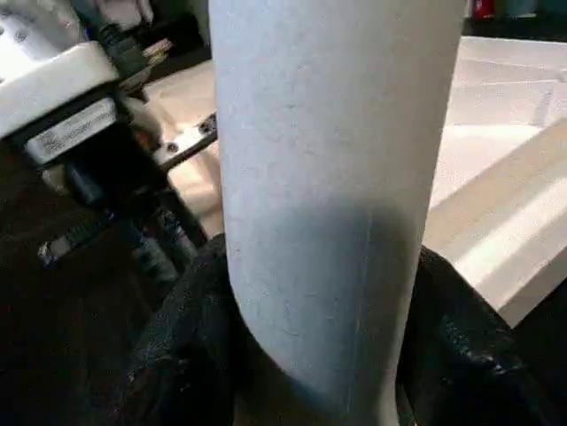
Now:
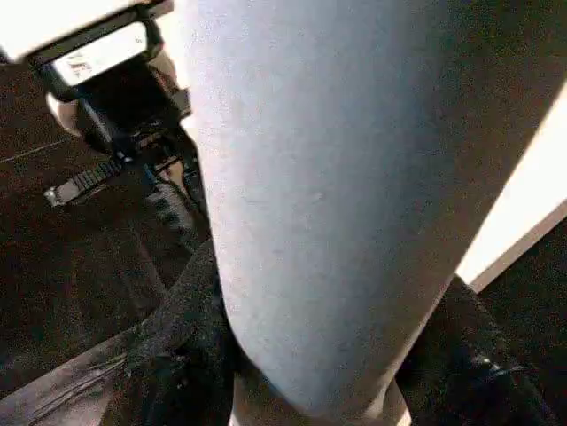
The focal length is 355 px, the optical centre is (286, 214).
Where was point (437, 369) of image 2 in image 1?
on the gripper
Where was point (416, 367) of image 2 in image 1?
on the gripper
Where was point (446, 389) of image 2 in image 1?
on the gripper
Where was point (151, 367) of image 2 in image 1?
on the gripper
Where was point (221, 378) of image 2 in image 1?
on the gripper
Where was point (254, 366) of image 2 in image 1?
on the gripper
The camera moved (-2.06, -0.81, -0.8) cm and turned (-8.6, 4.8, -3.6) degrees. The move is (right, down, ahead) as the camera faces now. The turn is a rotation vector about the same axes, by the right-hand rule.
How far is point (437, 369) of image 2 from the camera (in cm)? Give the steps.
Match in image 1: it moves with the camera, so can't triangulate
Depth by eye: about 7.3 cm
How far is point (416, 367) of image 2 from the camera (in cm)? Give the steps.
Match in image 1: it moves with the camera, so can't triangulate
Depth by eye: about 7.8 cm
